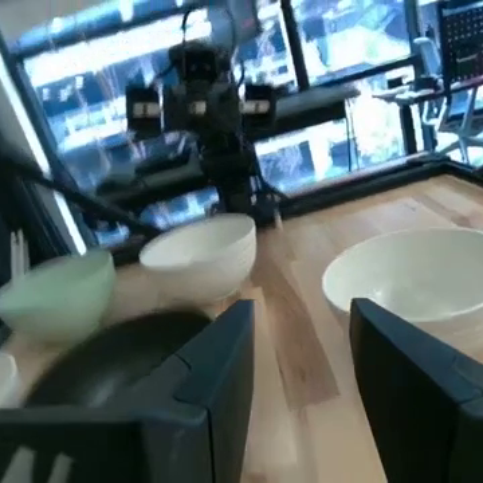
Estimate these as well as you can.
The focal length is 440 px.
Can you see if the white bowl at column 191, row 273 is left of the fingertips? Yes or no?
Yes
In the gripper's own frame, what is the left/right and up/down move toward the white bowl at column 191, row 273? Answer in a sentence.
To center the white bowl at column 191, row 273 on the tool axis, the gripper moves 3.7in to the left and 5.9in down.
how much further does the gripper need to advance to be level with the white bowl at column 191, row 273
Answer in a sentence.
The approach depth from the fingertips to the white bowl at column 191, row 273 is about 14.0in.
